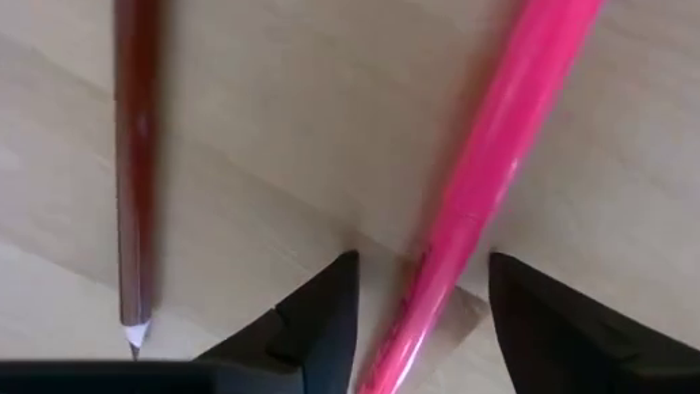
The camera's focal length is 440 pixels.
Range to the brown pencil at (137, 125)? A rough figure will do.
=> 4 inches.
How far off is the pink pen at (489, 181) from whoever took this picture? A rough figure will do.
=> 3 inches.
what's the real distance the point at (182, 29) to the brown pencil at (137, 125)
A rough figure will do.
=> 1 inch.
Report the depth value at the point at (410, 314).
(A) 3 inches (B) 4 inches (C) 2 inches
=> B
